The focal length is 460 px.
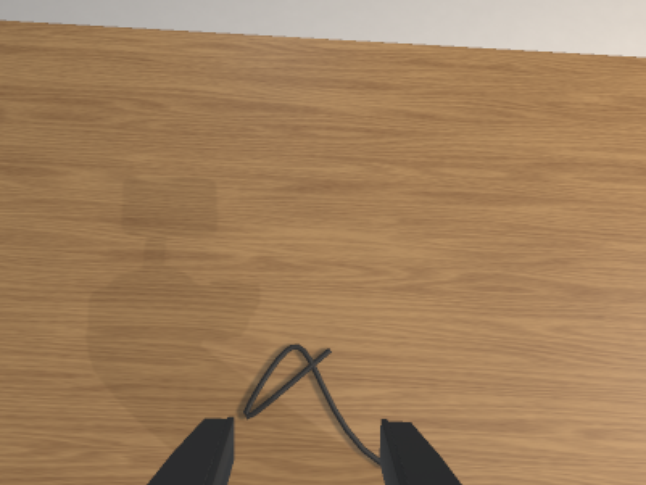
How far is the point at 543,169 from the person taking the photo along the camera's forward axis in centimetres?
42.6

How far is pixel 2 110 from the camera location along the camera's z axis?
0.413 meters

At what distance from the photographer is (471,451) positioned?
0.352 metres

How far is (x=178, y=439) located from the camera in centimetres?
34.2

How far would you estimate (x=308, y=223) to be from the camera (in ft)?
1.305

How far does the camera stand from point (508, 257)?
0.399 metres

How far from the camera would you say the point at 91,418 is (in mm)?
343

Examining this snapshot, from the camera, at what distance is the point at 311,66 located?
0.446 metres

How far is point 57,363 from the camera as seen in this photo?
352mm
